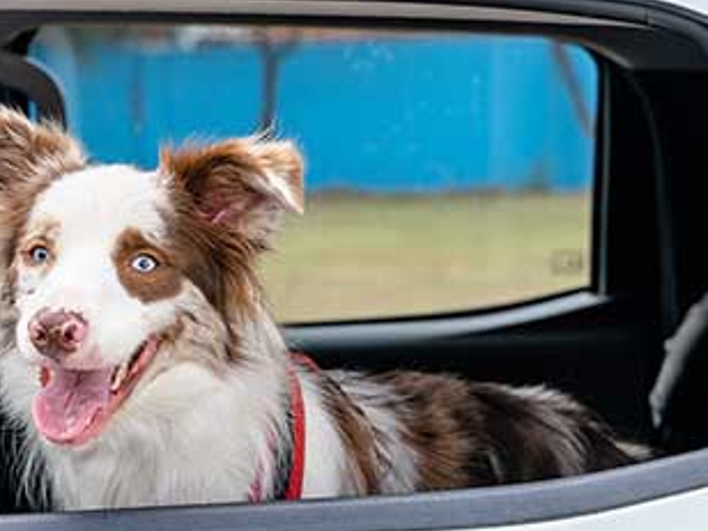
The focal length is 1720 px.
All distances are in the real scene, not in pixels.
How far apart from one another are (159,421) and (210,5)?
0.60m

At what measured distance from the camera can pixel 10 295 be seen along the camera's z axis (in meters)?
2.30

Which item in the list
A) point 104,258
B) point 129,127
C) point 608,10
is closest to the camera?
point 608,10

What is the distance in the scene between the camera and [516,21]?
2.69m

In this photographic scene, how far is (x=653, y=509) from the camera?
5.48 ft

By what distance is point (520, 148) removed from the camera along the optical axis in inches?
514

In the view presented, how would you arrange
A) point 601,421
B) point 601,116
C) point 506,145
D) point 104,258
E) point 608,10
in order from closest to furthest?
1. point 608,10
2. point 104,258
3. point 601,421
4. point 601,116
5. point 506,145

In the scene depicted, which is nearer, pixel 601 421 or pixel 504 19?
pixel 504 19

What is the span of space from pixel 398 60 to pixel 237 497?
4.67 meters

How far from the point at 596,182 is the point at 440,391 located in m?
1.05

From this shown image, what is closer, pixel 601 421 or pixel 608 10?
pixel 608 10

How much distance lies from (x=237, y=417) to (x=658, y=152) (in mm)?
1542

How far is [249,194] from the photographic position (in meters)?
2.28

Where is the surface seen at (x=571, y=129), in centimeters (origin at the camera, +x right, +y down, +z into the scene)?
(158, -99, 1278)

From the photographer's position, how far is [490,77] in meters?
9.09

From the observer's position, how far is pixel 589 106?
4.26 m

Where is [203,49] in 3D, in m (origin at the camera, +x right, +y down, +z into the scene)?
(-1.00, -1.43, 11.45)

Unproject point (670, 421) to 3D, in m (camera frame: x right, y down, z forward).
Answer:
(0.60, 0.30, 3.32)

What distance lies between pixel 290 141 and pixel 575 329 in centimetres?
164

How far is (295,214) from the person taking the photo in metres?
2.29

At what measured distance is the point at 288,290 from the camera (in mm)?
7933

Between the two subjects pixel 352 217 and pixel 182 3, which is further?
pixel 352 217

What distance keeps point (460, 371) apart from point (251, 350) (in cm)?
149
